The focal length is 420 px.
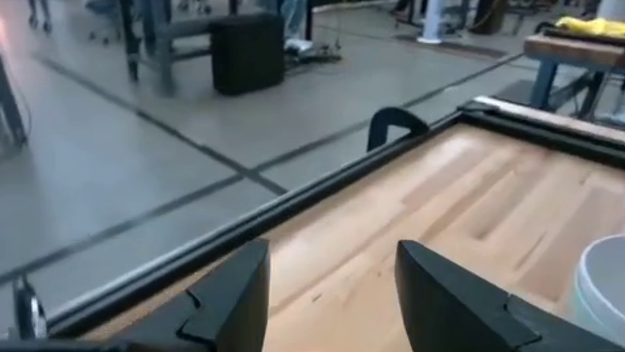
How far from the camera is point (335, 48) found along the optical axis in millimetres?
4751

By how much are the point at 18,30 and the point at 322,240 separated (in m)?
5.804

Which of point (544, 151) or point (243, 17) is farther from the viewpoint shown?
point (243, 17)

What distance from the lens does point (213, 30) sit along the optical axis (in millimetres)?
3436

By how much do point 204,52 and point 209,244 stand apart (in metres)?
3.816

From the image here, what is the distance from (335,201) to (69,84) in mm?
3989

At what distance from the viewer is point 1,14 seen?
4867 millimetres

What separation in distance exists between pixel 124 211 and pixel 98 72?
257.1cm

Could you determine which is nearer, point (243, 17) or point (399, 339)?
point (399, 339)

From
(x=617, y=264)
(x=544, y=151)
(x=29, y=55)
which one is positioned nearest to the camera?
(x=617, y=264)

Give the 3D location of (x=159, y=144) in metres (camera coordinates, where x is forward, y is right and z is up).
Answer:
(2.738, -0.998, 0.208)

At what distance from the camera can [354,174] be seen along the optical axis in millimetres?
591

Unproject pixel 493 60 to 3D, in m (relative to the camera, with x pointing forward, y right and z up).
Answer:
(4.570, 1.930, 1.229)

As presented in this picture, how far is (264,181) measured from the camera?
2336 mm

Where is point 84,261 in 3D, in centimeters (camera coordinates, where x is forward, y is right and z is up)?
(172.9, -95.8, -35.9)

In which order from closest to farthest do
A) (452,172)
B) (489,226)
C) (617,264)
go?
(617,264)
(489,226)
(452,172)

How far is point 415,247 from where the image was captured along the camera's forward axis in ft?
0.327

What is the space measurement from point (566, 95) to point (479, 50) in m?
3.416

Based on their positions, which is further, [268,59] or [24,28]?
[24,28]

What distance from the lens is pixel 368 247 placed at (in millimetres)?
465

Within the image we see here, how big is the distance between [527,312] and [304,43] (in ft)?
14.968

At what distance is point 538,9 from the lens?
4.926 meters

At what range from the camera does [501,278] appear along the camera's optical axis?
0.428m
